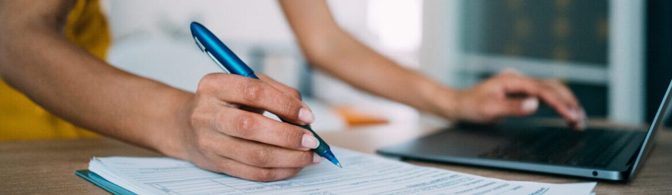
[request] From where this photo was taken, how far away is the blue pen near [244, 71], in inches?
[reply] About 19 inches.
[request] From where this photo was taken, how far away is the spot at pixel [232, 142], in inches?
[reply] About 18 inches.
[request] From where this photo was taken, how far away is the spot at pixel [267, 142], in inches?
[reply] About 18 inches.
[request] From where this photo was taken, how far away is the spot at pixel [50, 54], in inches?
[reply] About 22 inches.
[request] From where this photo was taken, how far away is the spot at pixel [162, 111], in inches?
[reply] About 20 inches.
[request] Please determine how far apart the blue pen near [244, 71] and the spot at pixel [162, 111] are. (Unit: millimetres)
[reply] Straight line: 78 millimetres.
